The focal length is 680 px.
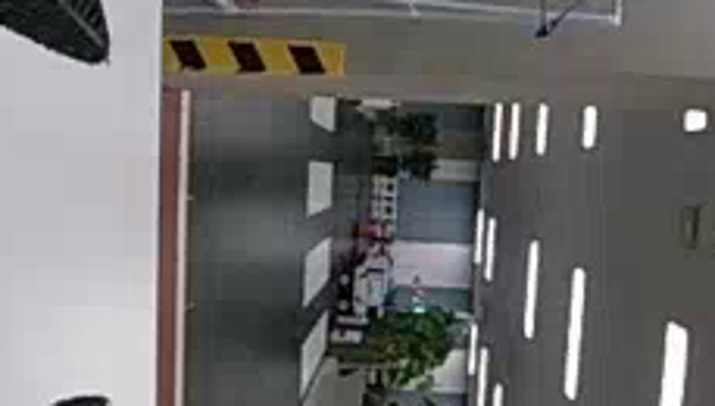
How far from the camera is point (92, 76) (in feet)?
1.665

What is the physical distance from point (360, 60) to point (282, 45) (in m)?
0.246

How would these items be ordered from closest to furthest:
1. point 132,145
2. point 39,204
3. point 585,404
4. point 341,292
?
point 39,204
point 132,145
point 585,404
point 341,292

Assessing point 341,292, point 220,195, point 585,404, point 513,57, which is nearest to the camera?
point 513,57

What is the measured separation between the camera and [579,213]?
6.726 meters

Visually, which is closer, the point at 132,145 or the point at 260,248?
the point at 132,145

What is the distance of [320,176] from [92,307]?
6981 mm

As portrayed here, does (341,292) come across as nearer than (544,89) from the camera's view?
No

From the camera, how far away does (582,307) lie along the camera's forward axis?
20.609ft

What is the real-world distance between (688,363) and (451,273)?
6.751 m

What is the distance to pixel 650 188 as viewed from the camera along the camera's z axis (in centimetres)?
467.1

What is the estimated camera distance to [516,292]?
923.6 centimetres

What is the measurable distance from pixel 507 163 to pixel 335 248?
268.7cm

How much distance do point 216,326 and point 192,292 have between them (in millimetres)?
505

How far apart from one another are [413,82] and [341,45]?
328 mm

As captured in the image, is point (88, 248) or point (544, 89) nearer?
point (88, 248)

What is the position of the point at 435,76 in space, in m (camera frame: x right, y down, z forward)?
(0.250, -0.402, 2.174)

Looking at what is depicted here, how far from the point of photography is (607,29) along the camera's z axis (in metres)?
2.024

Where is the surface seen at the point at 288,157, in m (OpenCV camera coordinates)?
(-0.573, -0.375, 5.731)

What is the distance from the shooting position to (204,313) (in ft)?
11.958

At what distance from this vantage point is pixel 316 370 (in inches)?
304.06

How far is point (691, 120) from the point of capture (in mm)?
4021

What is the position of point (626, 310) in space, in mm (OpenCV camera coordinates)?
(2065, 831, 5111)
